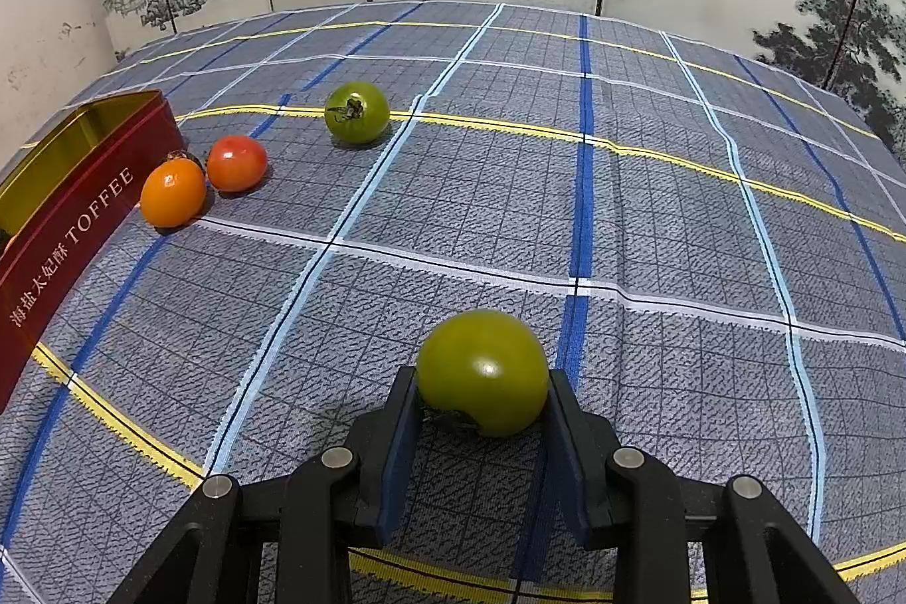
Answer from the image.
Query: In the camera image, which one lacks the other on its left side: the red tomato at column 237, row 162 or the green tomato at column 481, row 363?
Result: the red tomato
Query: Scanning the image column by column from right to left, which do you reach first, the orange tomato at column 175, row 189 or the green tomato at column 481, row 363?
Result: the green tomato
Query: Want the red tomato at column 237, row 162 closer to the image centre? Push it from which side, right or left?
Result: left
Query: Would the orange tomato at column 175, row 189 need a longer hook than the green tomato at column 481, row 363 to pull it in to the camera?
Result: yes
